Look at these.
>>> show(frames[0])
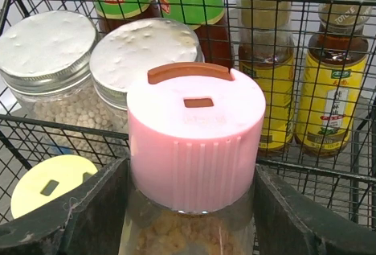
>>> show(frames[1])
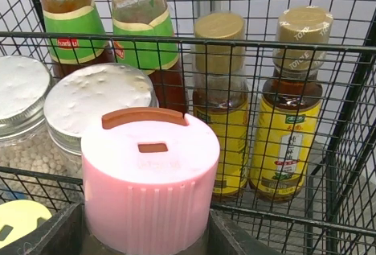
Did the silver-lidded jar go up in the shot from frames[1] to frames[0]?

yes

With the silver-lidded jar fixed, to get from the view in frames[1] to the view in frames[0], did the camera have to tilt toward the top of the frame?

no

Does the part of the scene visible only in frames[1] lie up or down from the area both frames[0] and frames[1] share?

up

